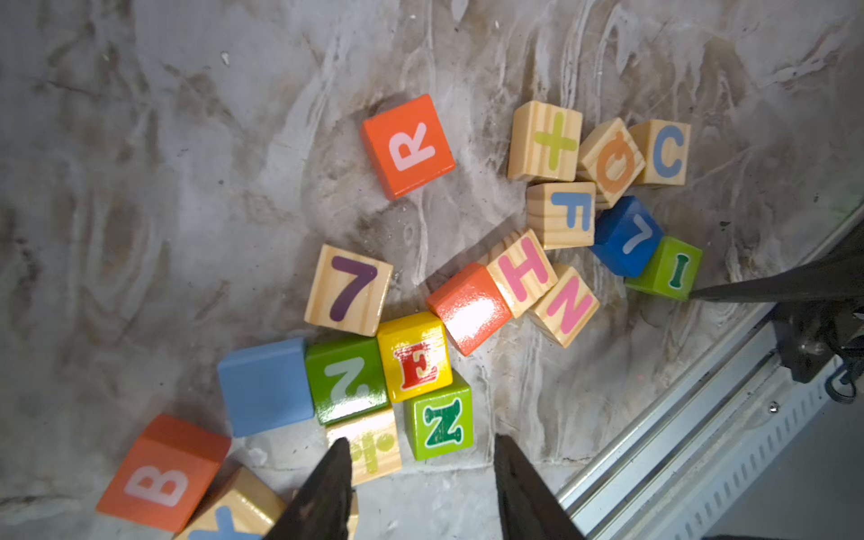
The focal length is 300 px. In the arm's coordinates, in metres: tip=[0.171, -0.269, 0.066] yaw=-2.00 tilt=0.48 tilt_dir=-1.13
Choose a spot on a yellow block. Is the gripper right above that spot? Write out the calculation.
Yellow block: pixel (412, 338)
Where the gripper would land: (400, 397)
Gap right in the image ≈ 0.004 m
Gap up in the image ≈ 0.024 m
Image right, in the arm's axes = (cos(yaw), sin(yaw)) = (cos(-2.00), sin(-2.00)) = (-0.416, -0.909)
Image up, in the arm's axes = (-sin(yaw), cos(yaw)) = (0.909, -0.416)
Move = gap right · image right + gap up · image up = 0.004 · (-0.416, -0.909) + 0.024 · (0.909, -0.416) = (0.020, -0.014) m
Target = tip + move = (0.171, -0.269) + (0.020, -0.014) = (0.191, -0.283) m
Distance to move = √(0.020² + (-0.014)²) = 0.024 m
Lined up (within 0.02 m)? 0.024 ≥ 0.02, so no
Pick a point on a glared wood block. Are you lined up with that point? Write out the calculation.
Glared wood block: pixel (547, 126)
Where the gripper would land: (400, 397)
Gap right in the image ≈ 0.070 m
Gap up in the image ≈ 0.111 m
Image right, in the arm's axes = (cos(yaw), sin(yaw)) = (cos(-2.00), sin(-2.00)) = (-0.416, -0.909)
Image up, in the arm's axes = (-sin(yaw), cos(yaw)) = (0.909, -0.416)
Move = gap right · image right + gap up · image up = 0.070 · (-0.416, -0.909) + 0.111 · (0.909, -0.416) = (0.072, -0.110) m
Target = tip + move = (0.171, -0.269) + (0.072, -0.110) = (0.243, -0.379) m
Distance to move = √(0.072² + (-0.110)²) = 0.131 m
Lined up (within 0.02 m)? 0.131 ≥ 0.02, so no
